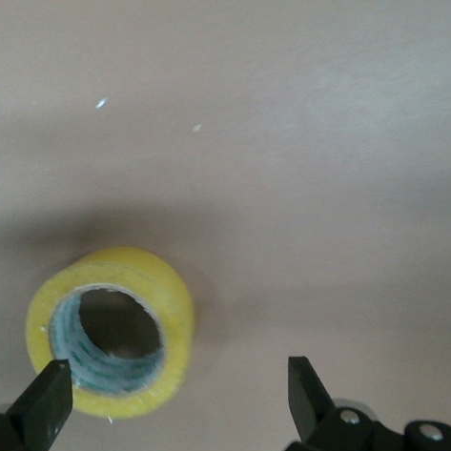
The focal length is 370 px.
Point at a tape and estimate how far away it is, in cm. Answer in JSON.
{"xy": [113, 386], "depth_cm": 24.8}
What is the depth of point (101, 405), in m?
0.240
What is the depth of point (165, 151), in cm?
25.6
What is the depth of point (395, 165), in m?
0.249
